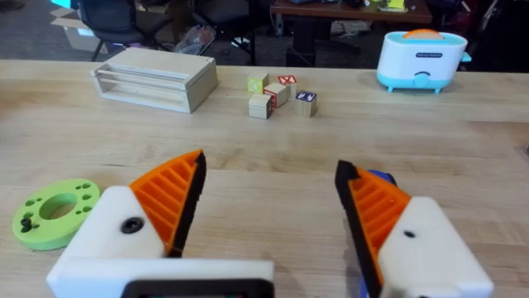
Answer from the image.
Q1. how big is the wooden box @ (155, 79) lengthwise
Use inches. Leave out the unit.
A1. 8.2

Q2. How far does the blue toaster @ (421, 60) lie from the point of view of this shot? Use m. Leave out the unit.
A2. 0.509

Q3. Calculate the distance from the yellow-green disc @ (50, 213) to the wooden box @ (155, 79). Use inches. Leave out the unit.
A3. 10.5

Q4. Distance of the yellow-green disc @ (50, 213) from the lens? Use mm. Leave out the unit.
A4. 344

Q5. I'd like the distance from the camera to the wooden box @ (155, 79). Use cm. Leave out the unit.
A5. 52.3

